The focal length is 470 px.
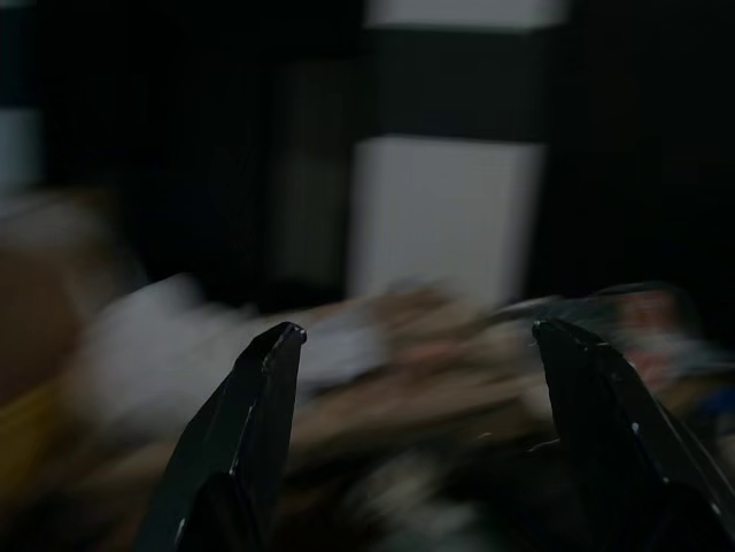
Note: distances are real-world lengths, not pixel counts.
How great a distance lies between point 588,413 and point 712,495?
0.02 metres

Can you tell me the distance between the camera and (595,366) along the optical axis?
0.271ft

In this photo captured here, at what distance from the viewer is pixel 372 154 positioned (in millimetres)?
887

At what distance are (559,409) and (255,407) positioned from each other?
0.06 meters

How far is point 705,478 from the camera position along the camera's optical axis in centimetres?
6.3

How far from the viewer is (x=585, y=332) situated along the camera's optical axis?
0.312 ft

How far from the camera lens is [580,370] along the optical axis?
8.8cm

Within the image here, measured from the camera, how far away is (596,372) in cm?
8.2

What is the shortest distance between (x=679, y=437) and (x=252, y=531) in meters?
0.07

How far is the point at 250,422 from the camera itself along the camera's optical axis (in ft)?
0.24

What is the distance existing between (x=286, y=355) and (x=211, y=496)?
0.04 m

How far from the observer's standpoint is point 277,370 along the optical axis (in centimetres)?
9.0

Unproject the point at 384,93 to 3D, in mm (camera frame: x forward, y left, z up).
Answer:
(809, -19, 316)

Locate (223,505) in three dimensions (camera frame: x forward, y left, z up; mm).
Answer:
(67, 22, -34)

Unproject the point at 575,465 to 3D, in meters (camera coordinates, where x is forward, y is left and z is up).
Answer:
(0.088, -0.039, -0.037)

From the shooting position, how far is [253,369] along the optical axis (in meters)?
0.09
